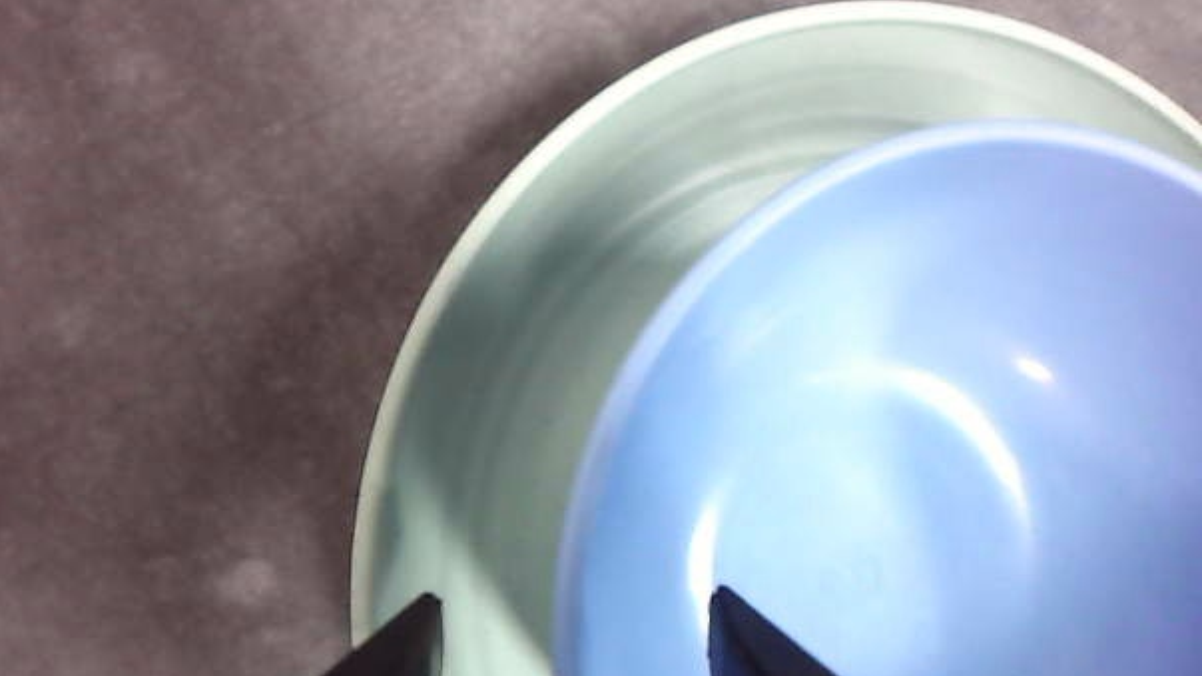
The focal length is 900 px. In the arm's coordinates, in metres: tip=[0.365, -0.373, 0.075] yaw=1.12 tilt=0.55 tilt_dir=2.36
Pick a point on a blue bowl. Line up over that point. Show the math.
Blue bowl: at (907, 417)
Going straight down, the gripper lands at: (586, 617)
Error right in the image ≈ 0.069 m
Error up in the image ≈ 0.034 m
Image right, in the arm's axes = (cos(yaw), sin(yaw)) = (cos(1.12), sin(1.12)) = (0.436, 0.900)
Image up, in the arm's axes = (-sin(yaw), cos(yaw)) = (-0.900, 0.436)
Move = error right × image right + error up × image up = 0.069 × (0.436, 0.900) + 0.034 × (-0.900, 0.436) = (-0.001, 0.077) m
New position = tip + move = (0.365, -0.373) + (-0.001, 0.077) = (0.364, -0.296) m
Distance to move = √((-0.001)² + 0.077²) = 0.077 m
Already lined up (within 0.02 m)? 0.077 ≥ 0.02, so no
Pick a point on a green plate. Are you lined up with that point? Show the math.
Green plate: at (545, 294)
Going straight down, the gripper lands at: (586, 617)
Error right in the image ≈ -0.002 m
Error up in the image ≈ 0.052 m
Image right, in the arm's axes = (cos(yaw), sin(yaw)) = (cos(1.12), sin(1.12)) = (0.436, 0.900)
Image up, in the arm's axes = (-sin(yaw), cos(yaw)) = (-0.900, 0.436)
Move = error right × image right + error up × image up = -0.002 × (0.436, 0.900) + 0.052 × (-0.900, 0.436) = (-0.048, 0.021) m
New position = tip + move = (0.365, -0.373) + (-0.048, 0.021) = (0.317, -0.352) m
Distance to move = √((-0.048)² + 0.021²) = 0.052 m
Lined up (within 0.02 m)? 0.052 ≥ 0.02, so no
